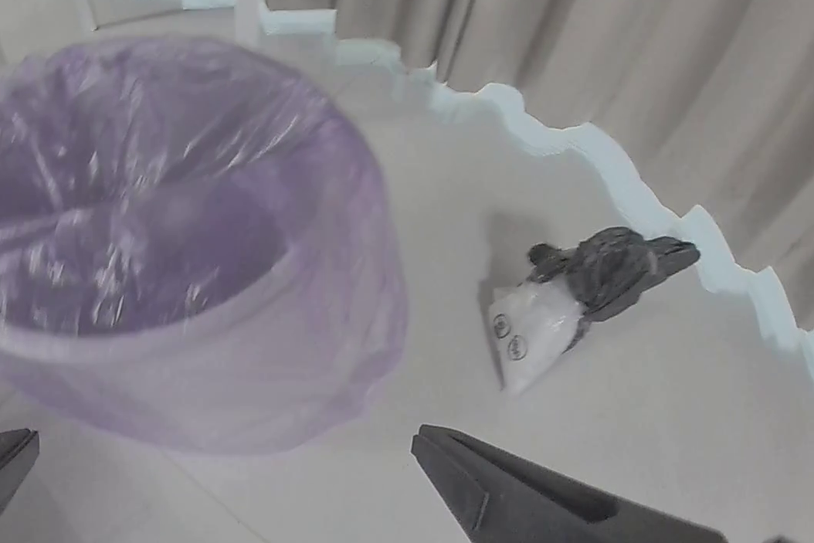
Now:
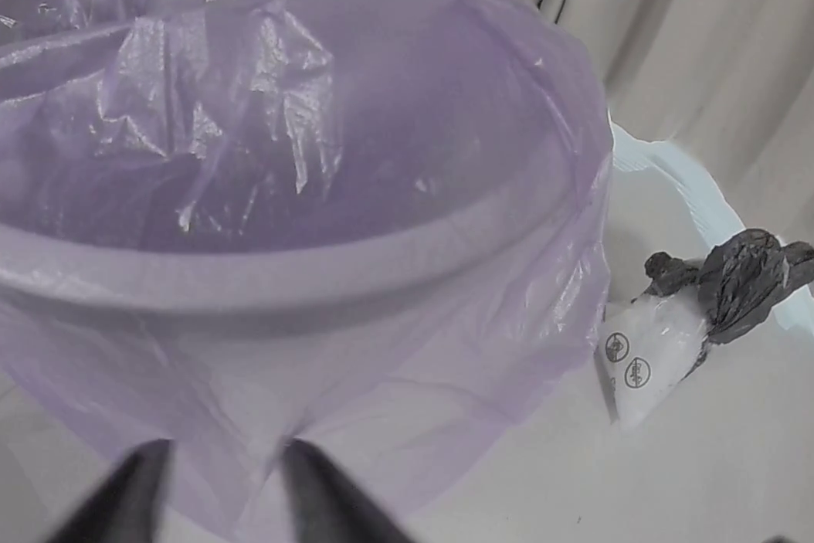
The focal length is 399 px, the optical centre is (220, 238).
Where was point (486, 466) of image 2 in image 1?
[380, 428]
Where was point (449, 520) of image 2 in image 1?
[349, 471]
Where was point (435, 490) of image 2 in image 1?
[337, 447]
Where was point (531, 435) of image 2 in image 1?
[420, 401]
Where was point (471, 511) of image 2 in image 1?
[368, 463]
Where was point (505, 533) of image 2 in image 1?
[398, 480]
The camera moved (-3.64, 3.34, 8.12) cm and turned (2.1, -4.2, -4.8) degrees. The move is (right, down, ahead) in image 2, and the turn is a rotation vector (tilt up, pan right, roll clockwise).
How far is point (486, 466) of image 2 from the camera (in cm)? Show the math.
Same point in image 1: (380, 428)
Lens distortion: too large to triangulate
Depth by eye ≈ 22.7 cm
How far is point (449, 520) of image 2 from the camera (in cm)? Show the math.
Same point in image 1: (349, 471)
Lens distortion: too large to triangulate
Depth by eye ≈ 20.8 cm
